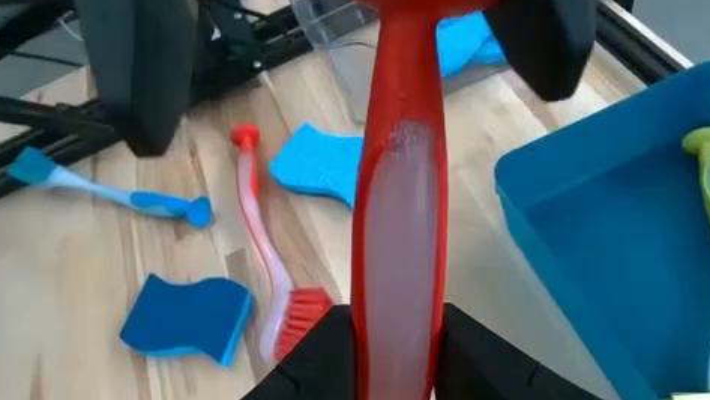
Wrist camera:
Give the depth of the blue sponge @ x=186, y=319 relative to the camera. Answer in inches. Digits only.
16.0
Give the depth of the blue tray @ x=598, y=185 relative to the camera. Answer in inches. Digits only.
15.2
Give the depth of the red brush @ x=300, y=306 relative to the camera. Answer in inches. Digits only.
14.6
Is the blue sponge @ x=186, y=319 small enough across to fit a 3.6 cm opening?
nope
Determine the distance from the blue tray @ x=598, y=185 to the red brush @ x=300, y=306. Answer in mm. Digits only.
254
